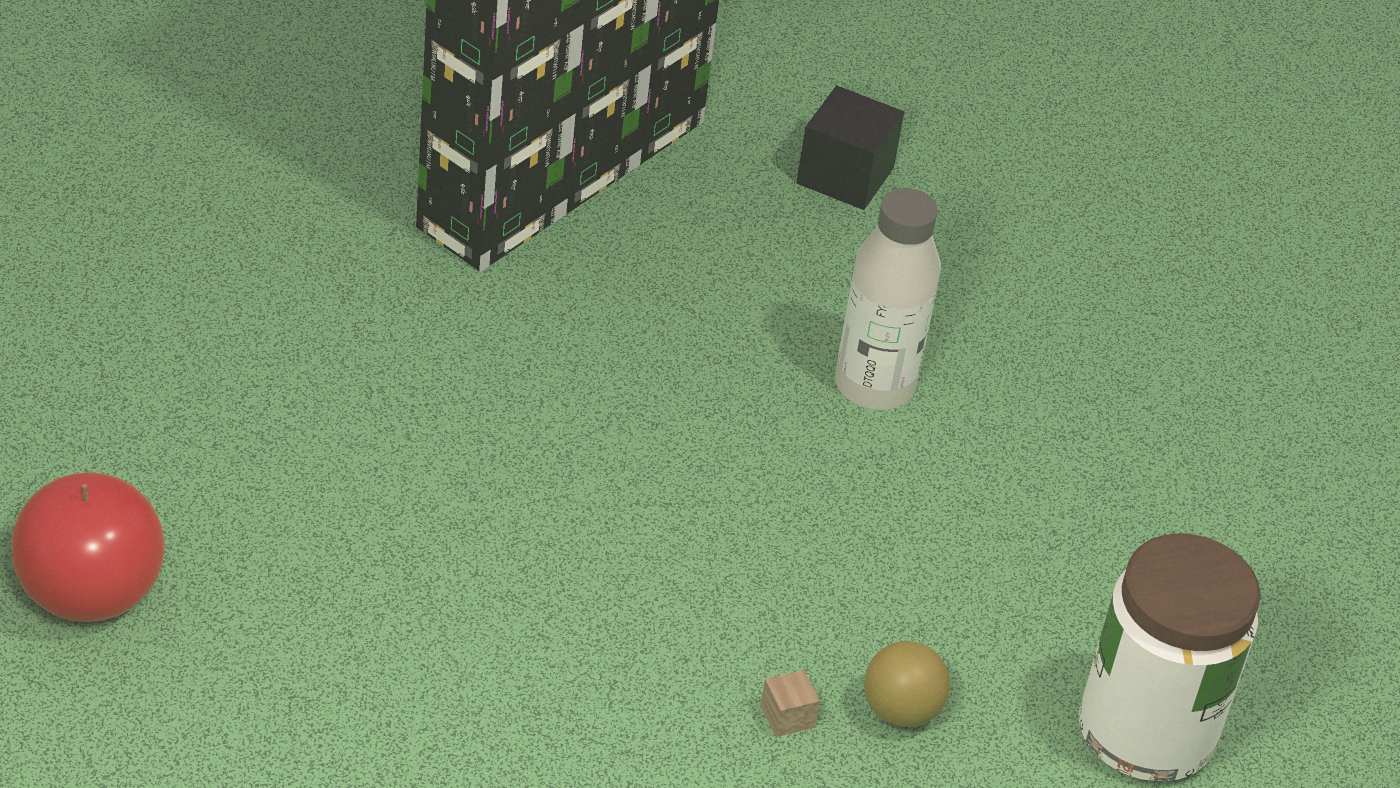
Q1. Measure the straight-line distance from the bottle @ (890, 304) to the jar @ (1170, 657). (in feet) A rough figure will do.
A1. Around 1 ft.

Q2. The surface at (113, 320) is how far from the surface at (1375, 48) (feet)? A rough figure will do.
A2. Just about 3 ft.

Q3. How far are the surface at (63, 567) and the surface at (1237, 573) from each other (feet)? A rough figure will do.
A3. About 2 ft apart.

